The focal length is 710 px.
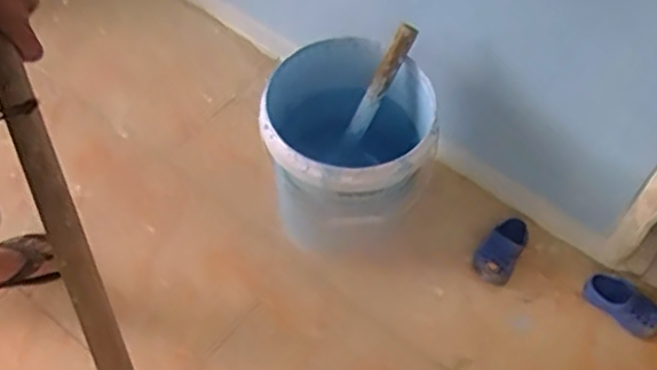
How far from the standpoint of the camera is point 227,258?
1.470 m

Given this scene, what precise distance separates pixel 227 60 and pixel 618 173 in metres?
0.961

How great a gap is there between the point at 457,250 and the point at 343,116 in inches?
15.07

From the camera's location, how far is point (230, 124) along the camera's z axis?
1.778m

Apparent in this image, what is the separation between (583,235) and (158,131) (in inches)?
38.10

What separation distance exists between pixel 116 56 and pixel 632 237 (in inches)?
49.46

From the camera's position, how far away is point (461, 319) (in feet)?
4.674

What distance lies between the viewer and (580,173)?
55.17 inches

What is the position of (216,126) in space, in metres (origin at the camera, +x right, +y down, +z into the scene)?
(-0.267, -0.140, 1.719)

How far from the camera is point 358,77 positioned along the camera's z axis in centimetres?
135.0

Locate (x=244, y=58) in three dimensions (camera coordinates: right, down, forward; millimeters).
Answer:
(-213, -319, 1820)

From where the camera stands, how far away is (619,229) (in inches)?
55.21

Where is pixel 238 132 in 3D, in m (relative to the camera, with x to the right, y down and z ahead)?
(-0.223, -0.131, 1.781)

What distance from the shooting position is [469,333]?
4.624 ft

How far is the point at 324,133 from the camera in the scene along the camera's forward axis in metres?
1.385

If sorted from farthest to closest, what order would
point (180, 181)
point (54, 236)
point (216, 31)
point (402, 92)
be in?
point (216, 31) → point (180, 181) → point (402, 92) → point (54, 236)

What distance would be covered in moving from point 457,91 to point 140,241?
736 millimetres

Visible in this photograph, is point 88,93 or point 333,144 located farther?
point 88,93

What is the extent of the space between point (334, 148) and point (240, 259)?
30.9 centimetres

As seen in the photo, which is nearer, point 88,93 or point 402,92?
point 402,92

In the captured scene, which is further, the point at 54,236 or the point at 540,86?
the point at 540,86

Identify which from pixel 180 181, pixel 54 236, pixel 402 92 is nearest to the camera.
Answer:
pixel 54 236

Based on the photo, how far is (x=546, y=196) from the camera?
4.857ft
